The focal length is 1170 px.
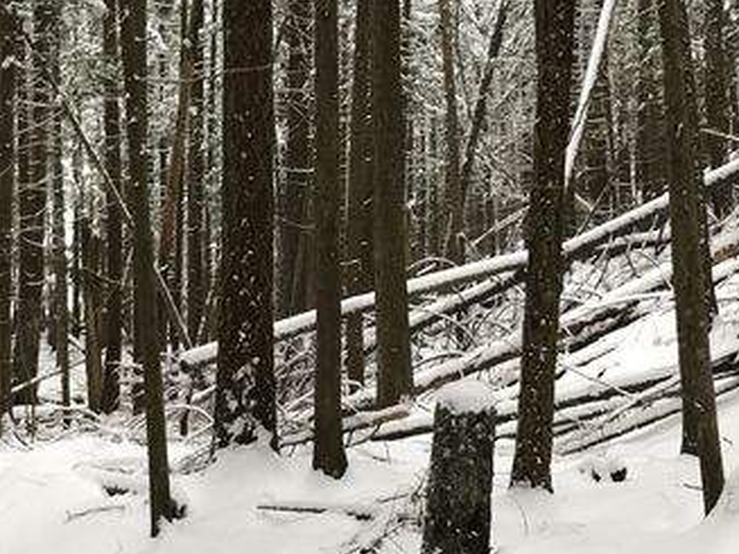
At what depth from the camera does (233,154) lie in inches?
302

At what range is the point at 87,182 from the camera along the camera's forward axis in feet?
90.3

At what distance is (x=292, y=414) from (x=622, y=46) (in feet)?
74.6

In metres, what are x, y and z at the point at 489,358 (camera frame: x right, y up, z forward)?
(1.01, -0.69, 10.04)

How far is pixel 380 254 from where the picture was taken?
32.1 feet

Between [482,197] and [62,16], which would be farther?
[482,197]

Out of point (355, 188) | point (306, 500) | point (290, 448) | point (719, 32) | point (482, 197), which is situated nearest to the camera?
point (306, 500)

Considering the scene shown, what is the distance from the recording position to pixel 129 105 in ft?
23.4

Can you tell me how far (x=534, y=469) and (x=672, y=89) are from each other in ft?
7.76

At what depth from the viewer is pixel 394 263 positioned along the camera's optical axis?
9.82m

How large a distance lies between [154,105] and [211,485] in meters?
16.8

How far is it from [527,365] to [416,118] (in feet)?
75.3

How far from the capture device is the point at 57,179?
23.5m

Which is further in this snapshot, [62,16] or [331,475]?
[62,16]

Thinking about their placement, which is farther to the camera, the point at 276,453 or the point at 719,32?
the point at 719,32

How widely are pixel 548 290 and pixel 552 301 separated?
0.22ft

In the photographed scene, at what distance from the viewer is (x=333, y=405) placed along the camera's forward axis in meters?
7.51

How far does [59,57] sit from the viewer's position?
14.9 m

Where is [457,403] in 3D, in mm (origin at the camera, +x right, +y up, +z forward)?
(389, -559, 5259)

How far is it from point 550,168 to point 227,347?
2600 millimetres

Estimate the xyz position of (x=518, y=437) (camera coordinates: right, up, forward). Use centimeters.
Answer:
(84, -90, 672)

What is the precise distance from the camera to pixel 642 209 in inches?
447

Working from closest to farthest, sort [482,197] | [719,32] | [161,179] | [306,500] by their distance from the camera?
[306,500]
[719,32]
[161,179]
[482,197]
